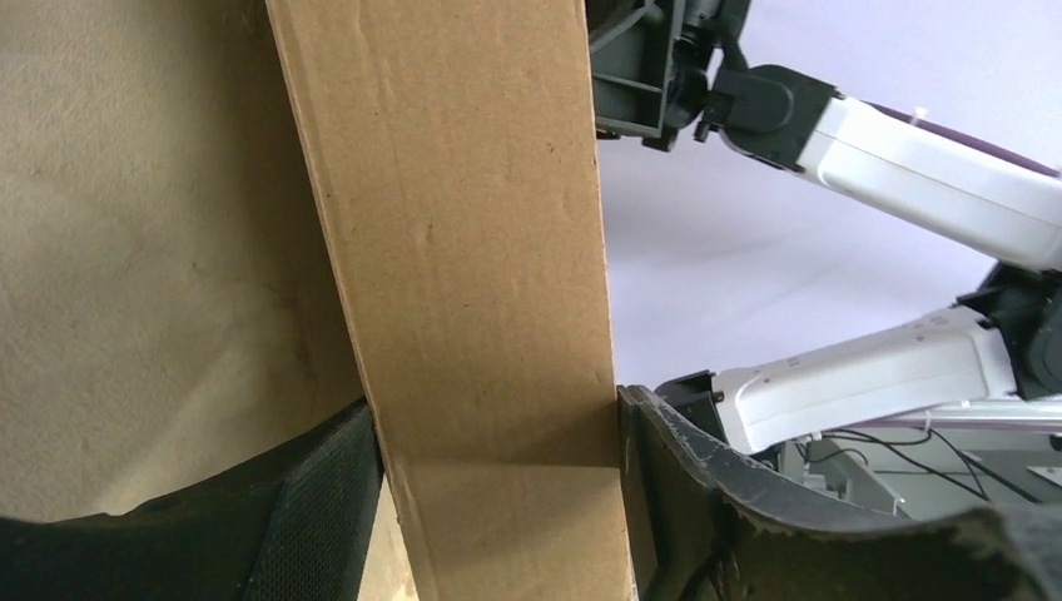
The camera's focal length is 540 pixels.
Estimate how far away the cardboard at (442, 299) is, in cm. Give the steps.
Actual span ≈ 5.8 cm
Opposite edges: (344, 308), (605, 286)
Span in pixels = √((605 - 344)² + (308 - 286)²) = 262 px
Depth = focal length × actual span / span in pixels = 540 × 5.8 / 262 = 12.0 cm
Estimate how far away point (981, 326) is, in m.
0.368
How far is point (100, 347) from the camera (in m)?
0.127
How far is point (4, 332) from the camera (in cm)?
11.0
